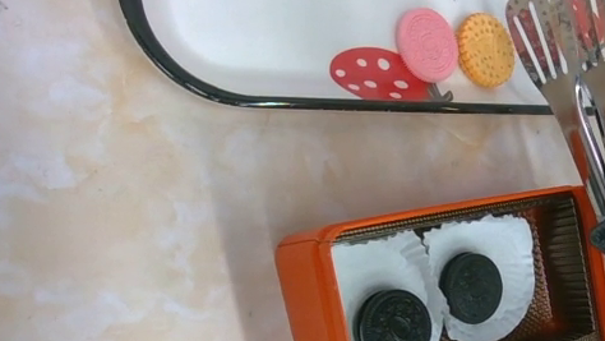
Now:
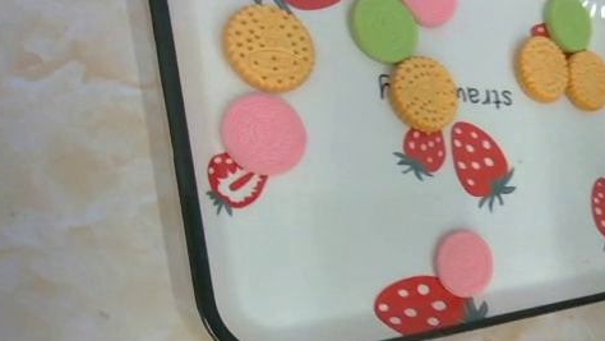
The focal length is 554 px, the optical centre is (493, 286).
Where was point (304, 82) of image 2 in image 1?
out of view
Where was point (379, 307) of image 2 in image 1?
[336, 71]
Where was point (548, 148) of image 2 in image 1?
out of view
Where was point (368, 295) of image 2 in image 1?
[322, 57]
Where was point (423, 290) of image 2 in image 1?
[383, 65]
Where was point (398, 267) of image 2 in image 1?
[356, 31]
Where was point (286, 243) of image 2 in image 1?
out of view
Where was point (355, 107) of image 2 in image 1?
out of view
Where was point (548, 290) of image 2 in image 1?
[514, 95]
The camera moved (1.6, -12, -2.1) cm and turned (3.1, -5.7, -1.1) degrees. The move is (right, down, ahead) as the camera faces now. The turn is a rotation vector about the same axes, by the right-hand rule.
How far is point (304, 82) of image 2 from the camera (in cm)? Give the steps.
Same point in image 1: out of view, so can't triangulate
Depth ≈ 32.5 cm
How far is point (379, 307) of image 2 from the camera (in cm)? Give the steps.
Same point in image 1: (336, 71)
Lens distortion: small
Without the rotation = (336, 71) rotated by (-3.1, 5.7, 1.1) degrees = (400, 107)
Disparity in y = 107 − 307 = -200 px
Pixels from centre = 107 − 286 = -179 px
Depth = (focal length × move down − pixels from centre × move ahead) ÷ disparity = (554 × (-12) − (-179) × (-2.1)) ÷ (-200) = (-6648 − 375.9) ÷ (-200) = -7023.9 ÷ (-200) = 35.1 cm
